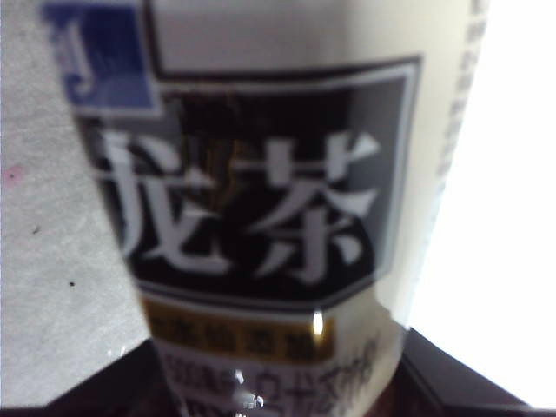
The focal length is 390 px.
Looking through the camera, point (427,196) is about 76 millimetres away.
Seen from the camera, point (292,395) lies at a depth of 61 millimetres.
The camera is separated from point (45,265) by 235 millimetres.
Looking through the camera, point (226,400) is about 64 millimetres away.
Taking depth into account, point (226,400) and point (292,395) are 11 millimetres apart.
